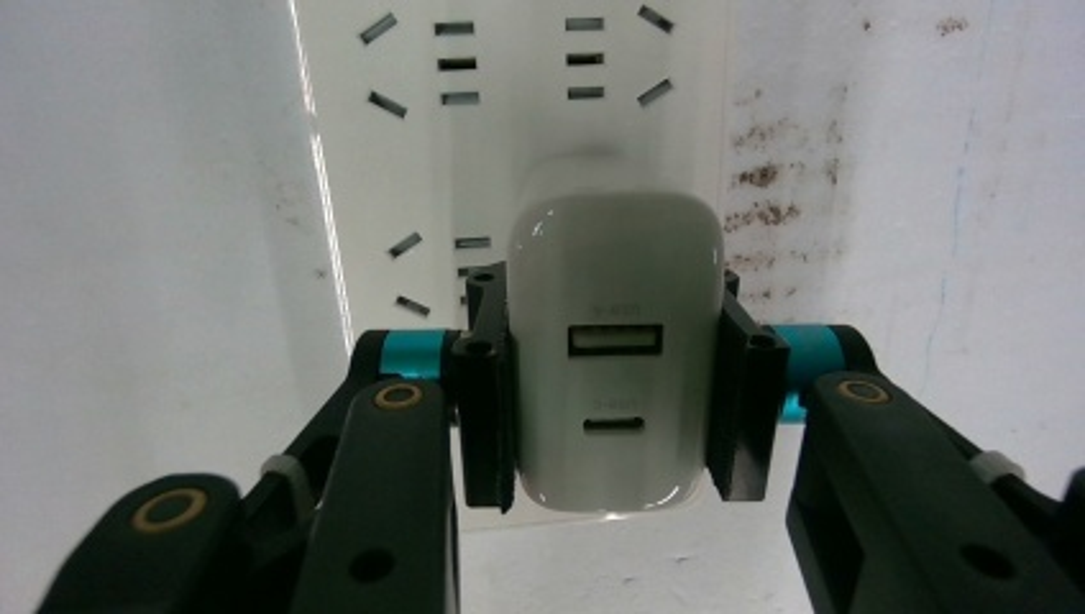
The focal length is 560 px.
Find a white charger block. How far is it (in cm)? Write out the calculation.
Pixel: (615, 251)
Edge pixels: (518, 351), (712, 351)
Apparent span = 712 - 518 = 194 px
Real span: about 3.1 cm
Distance from the camera = focal length * real span / apparent span = 560 * 3.1 / 194 = 8.9 cm
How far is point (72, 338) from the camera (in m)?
0.147
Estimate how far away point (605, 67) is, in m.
0.111
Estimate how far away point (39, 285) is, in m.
0.142
